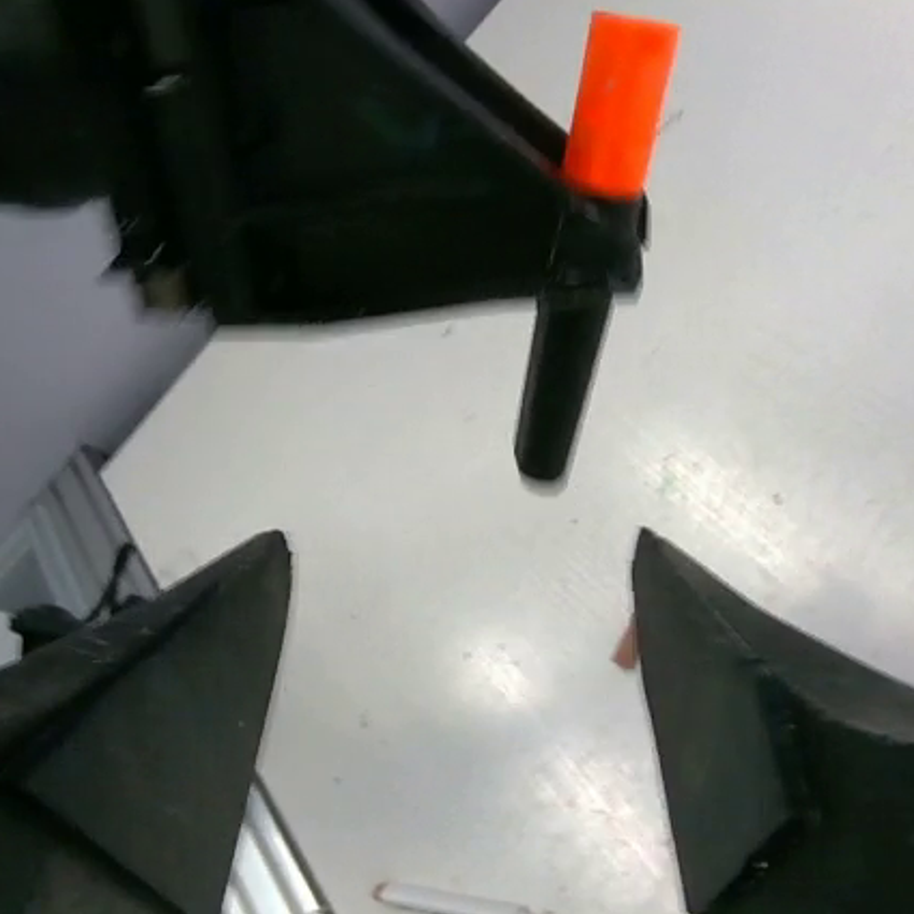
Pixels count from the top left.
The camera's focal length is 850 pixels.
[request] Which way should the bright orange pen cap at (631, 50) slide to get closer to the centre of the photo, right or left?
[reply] left
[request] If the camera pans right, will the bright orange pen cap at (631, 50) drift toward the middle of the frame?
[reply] yes
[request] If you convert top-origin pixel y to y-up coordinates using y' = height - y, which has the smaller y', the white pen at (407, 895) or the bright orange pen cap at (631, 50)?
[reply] the white pen
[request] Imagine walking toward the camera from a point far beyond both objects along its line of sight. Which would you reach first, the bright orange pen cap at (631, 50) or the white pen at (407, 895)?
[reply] the white pen
